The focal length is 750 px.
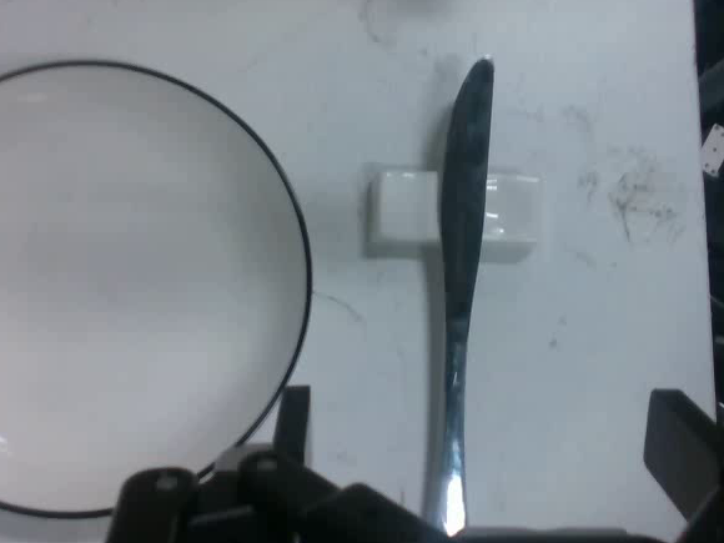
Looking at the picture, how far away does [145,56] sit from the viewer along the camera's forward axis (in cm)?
33.5

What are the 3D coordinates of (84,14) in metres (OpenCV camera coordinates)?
(-0.123, -0.114, 0.335)

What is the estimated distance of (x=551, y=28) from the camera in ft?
1.153

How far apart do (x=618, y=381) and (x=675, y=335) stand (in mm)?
33

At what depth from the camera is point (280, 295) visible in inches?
12.57

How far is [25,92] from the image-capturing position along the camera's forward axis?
0.311 meters

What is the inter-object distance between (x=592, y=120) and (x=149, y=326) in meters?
0.216

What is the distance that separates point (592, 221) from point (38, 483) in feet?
0.831

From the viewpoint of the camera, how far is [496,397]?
0.324 meters

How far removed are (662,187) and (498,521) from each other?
0.537 ft

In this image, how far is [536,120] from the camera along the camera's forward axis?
34.3 cm

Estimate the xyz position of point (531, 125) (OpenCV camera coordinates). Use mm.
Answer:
(76, -66, 343)

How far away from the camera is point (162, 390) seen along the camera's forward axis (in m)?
0.311

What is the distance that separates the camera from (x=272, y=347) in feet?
1.031

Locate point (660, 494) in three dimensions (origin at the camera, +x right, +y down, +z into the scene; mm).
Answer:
(126, 95, 324)

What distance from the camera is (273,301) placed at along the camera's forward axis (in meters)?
0.319

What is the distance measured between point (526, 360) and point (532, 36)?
148 millimetres

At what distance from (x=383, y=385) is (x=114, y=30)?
0.196m
